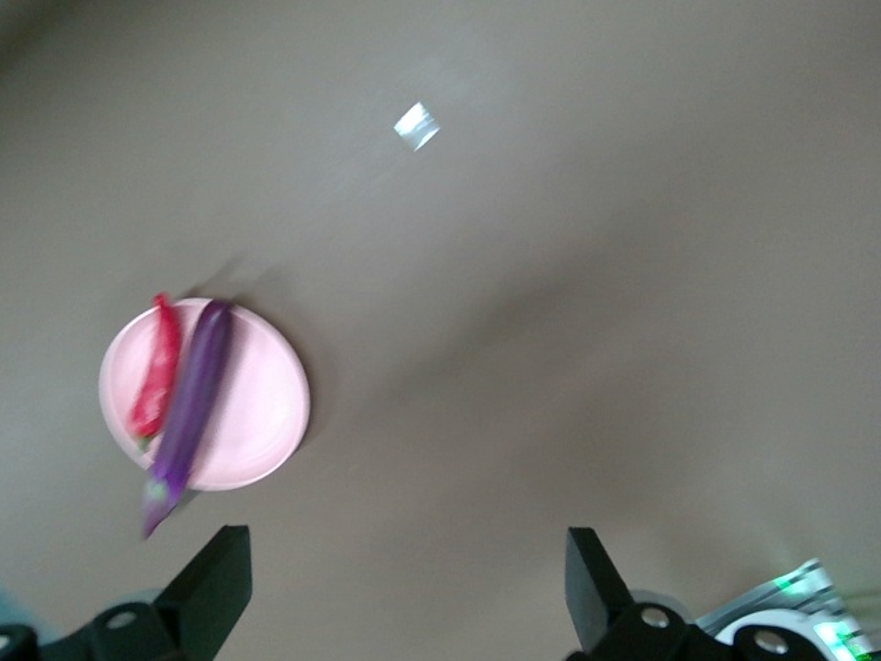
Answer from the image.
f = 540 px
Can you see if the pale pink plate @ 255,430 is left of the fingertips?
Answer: Yes.
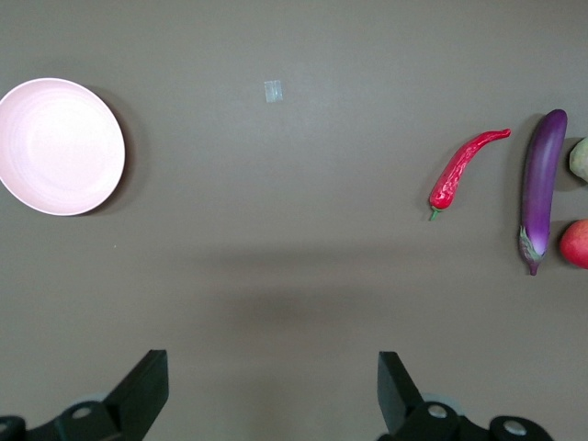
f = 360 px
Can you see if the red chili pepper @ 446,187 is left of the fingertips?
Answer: No.
